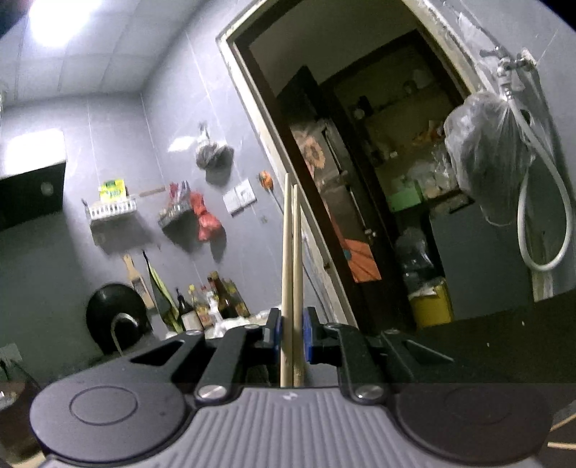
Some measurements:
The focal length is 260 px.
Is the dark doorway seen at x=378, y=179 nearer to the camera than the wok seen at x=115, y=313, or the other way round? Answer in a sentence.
Of the two, the wok seen at x=115, y=313 and the dark doorway seen at x=378, y=179, the one nearest the camera is the wok.
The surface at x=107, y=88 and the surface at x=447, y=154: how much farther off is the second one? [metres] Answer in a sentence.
Behind the surface at x=107, y=88, at a greater camera distance, sits the surface at x=447, y=154, by 0.4 m.
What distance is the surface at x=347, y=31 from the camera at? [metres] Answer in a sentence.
The distance from the camera to the surface at x=347, y=31 is 1.5 m.
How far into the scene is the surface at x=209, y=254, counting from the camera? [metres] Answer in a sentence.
In camera coordinates, the surface at x=209, y=254 has a depth of 1.3 m.
